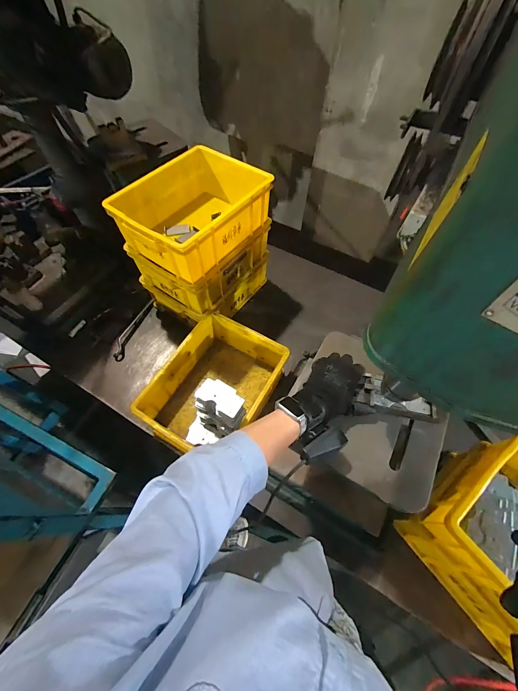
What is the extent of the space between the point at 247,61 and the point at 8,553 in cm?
159.0

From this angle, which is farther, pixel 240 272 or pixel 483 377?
pixel 240 272

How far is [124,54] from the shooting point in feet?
2.405

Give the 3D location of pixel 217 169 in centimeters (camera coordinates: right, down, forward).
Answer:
(-11.6, -48.7, 78.7)

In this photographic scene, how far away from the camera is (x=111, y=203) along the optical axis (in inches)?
25.66

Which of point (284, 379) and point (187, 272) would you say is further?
point (284, 379)

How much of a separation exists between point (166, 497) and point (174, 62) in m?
1.551

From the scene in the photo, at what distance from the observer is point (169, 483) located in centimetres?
30.7

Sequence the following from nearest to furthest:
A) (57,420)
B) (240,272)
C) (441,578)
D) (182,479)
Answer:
1. (182,479)
2. (441,578)
3. (240,272)
4. (57,420)

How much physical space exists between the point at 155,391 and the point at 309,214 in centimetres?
94.4

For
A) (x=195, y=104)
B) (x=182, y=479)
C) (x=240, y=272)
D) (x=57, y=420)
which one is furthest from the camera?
(x=57, y=420)

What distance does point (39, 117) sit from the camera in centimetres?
71.8

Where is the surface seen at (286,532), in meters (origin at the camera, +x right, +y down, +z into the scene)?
(0.064, 0.431, 0.657)

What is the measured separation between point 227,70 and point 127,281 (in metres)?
0.862

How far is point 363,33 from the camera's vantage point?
2.320 feet

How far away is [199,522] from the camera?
0.923 ft

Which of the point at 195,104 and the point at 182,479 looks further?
the point at 195,104

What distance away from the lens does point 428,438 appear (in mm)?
476

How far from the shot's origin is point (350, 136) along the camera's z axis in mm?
893

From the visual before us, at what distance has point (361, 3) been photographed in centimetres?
67.4

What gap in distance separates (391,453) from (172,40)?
1.569m

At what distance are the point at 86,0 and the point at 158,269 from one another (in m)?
1.168

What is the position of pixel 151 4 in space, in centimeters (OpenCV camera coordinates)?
(-38.0, -120.1, 100.4)
